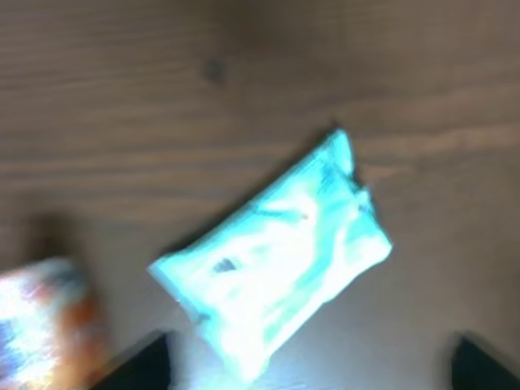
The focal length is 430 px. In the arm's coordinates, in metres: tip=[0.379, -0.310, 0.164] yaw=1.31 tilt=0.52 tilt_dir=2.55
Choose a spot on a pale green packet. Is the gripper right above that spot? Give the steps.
Pale green packet: at (271, 265)
Where the gripper would land: (257, 270)
Error right in the picture ≈ 0.007 m
Error up in the picture ≈ 0.003 m
Picture right, in the arm's axes = (cos(yaw), sin(yaw)) = (cos(1.31), sin(1.31)) = (0.258, 0.966)
Picture up, in the arm's axes = (-sin(yaw), cos(yaw)) = (-0.966, 0.258)
Move = error right × picture right + error up × picture up = 0.007 × (0.258, 0.966) + 0.003 × (-0.966, 0.258) = (-0.001, 0.008) m
Goal = tip + move = (0.379, -0.310) + (-0.001, 0.008) = (0.378, -0.302) m
Distance to move = √((-0.001)² + 0.008²) = 0.008 m
Lined up (within 0.02 m)? 0.008 < 0.02, so yes
